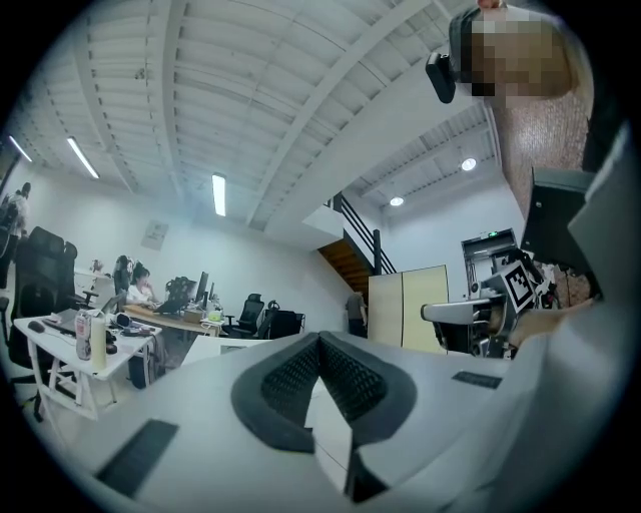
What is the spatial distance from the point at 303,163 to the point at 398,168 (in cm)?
623.8

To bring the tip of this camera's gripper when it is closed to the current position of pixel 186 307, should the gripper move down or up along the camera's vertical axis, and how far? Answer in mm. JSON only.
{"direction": "down", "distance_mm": 617}

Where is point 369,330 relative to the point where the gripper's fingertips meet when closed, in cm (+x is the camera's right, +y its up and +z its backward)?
(133.6, -207.6, -396.2)

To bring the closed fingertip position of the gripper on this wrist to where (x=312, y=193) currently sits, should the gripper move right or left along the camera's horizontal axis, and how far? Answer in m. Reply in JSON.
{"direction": "left", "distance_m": 0.182}

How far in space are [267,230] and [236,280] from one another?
167.3 cm

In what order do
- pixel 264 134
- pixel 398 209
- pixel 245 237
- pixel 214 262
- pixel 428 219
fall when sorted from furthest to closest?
pixel 398 209 → pixel 428 219 → pixel 245 237 → pixel 214 262 → pixel 264 134

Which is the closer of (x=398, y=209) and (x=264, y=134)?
(x=264, y=134)

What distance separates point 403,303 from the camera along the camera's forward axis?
136.75 inches

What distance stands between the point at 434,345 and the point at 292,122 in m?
4.72

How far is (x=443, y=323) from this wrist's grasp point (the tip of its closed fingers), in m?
0.20

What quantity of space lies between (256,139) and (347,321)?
6414mm

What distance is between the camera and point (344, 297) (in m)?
6.17

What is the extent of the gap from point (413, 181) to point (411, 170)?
85.3 cm

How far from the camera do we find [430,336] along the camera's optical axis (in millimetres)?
2743

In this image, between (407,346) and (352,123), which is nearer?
(352,123)

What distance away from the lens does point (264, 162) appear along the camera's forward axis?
2285 mm

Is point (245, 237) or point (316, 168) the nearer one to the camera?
point (316, 168)

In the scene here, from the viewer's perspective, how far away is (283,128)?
1.70 metres

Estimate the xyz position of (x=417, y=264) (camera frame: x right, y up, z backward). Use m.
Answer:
(4.726, -0.333, -6.890)

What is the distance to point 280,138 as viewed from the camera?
1.85m

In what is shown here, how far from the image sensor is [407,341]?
3.12m

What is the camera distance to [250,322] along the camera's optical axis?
296.2 cm

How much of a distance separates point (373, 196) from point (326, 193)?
7.49 meters

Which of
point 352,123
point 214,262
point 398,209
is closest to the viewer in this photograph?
point 352,123

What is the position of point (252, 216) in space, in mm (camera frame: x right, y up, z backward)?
(-1867, 1080, -3747)

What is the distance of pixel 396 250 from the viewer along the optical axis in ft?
26.25

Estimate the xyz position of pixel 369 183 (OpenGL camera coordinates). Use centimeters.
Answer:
(250.8, 401.6, -758.4)
